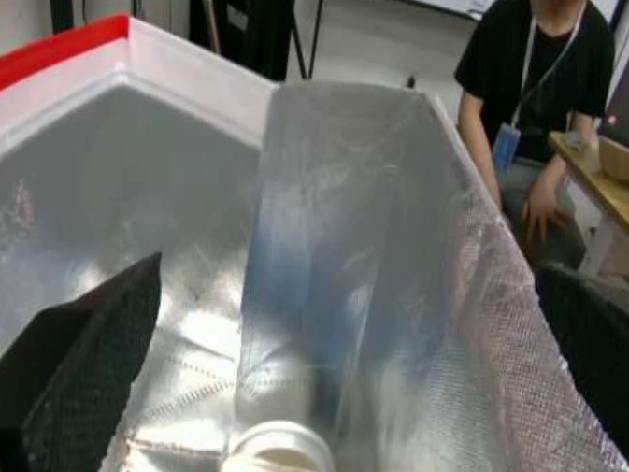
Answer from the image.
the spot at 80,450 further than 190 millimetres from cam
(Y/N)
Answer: N
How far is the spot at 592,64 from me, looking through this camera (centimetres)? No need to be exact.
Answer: About 162 centimetres.
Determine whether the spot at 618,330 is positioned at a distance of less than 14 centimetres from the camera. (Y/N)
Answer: Y
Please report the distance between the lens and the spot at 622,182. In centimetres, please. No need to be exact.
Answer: That's 117 centimetres.
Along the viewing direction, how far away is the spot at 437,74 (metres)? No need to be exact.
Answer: Its depth is about 2.78 metres.
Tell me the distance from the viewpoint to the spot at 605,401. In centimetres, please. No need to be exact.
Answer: Roughly 9 centimetres.
